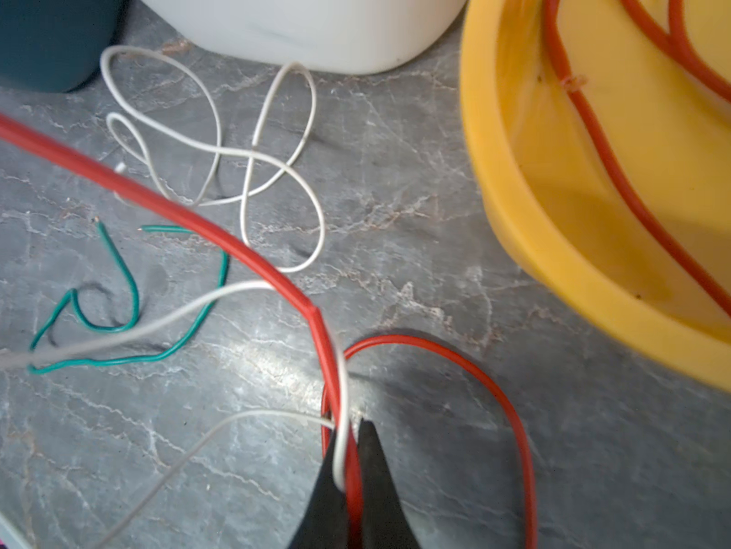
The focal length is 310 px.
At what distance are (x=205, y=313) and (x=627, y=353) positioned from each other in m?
0.16

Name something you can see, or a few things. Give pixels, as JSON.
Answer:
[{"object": "green cable", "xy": [135, 293]}]

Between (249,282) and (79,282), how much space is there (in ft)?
0.35

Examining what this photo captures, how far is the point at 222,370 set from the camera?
5.42 inches

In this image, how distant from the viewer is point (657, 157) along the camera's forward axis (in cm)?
9.9

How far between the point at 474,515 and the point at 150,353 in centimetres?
15.4

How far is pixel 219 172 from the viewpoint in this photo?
14.2 centimetres

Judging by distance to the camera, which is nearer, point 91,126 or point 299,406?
point 299,406

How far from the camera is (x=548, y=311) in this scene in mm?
109

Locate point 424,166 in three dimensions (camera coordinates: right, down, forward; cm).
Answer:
(2.3, -4.0, 12.0)

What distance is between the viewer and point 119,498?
0.487 ft

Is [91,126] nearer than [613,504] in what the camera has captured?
No

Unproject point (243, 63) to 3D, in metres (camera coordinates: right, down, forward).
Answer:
(-0.059, -0.095, 0.142)

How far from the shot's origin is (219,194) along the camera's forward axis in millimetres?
142

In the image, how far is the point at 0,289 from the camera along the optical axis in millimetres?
176

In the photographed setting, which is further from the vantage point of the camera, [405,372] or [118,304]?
[118,304]

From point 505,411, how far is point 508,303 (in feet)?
0.12

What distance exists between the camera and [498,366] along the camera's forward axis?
112 mm
